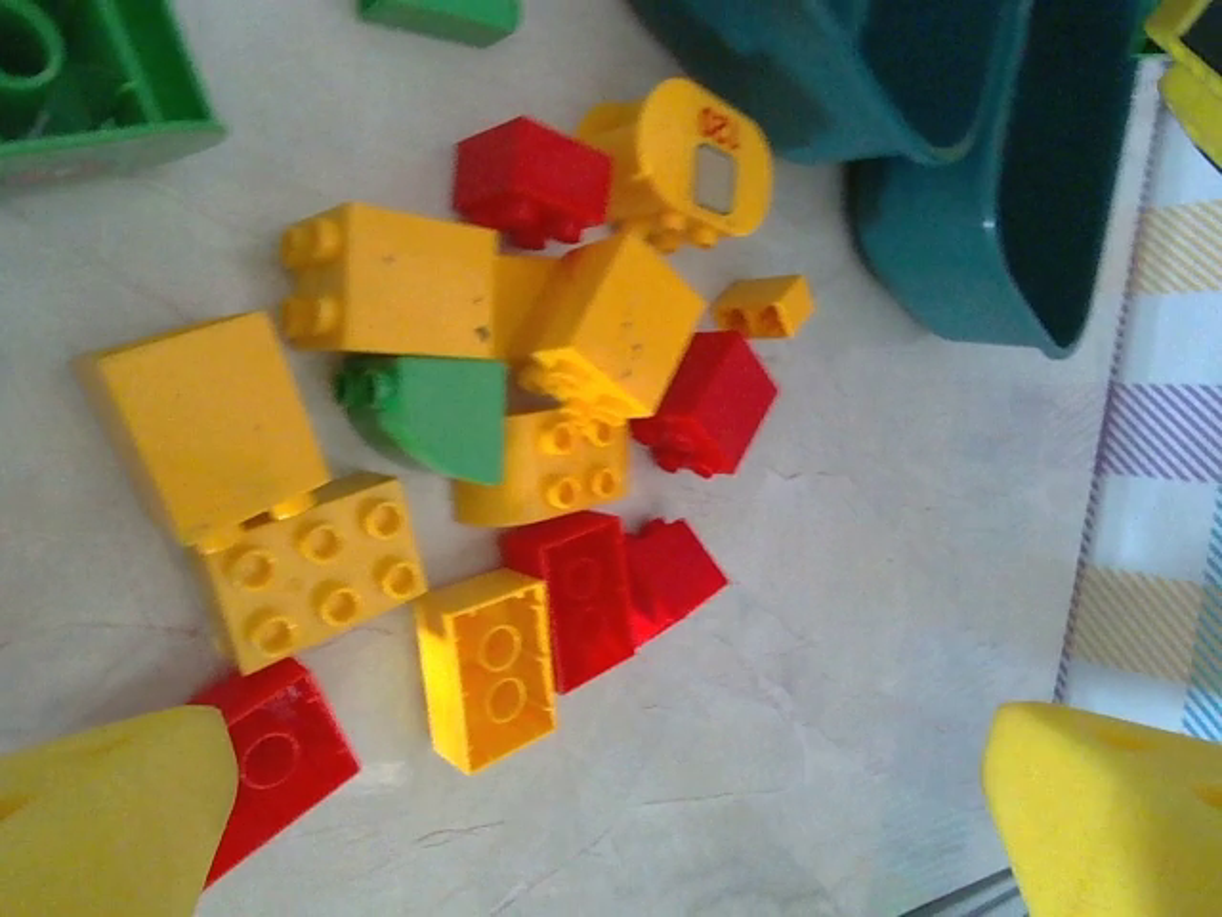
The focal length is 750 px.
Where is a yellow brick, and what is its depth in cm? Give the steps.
Pixel: (482, 629)
Opposite edges: (477, 578), (499, 758)
Span in pixels = sqrt((499 - 477)**2 + (758 - 578)**2) = 181 px
Real span ~ 5.1 cm
Distance from the camera = focal length * real span / span in pixels = 750 * 5.1 / 181 = 21.1 cm
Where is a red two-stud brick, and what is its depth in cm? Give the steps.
Pixel: (291, 746)
Opposite edges: (211, 688), (284, 827)
Span in pixels = sqrt((284 - 211)**2 + (827 - 688)**2) = 157 px
Real span ~ 3.6 cm
Distance from the camera = focal length * real span / span in pixels = 750 * 3.6 / 157 = 17.2 cm
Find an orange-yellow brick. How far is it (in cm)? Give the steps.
Pixel: (308, 577)
Opposite edges: (218, 615), (409, 522)
Span in pixels = sqrt((409 - 218)**2 + (615 - 522)**2) = 212 px
Real span ~ 4.6 cm
Distance from the camera = focal length * real span / span in pixels = 750 * 4.6 / 212 = 16.3 cm
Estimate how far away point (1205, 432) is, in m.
0.655
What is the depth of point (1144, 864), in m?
0.067
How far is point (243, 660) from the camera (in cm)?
16.5
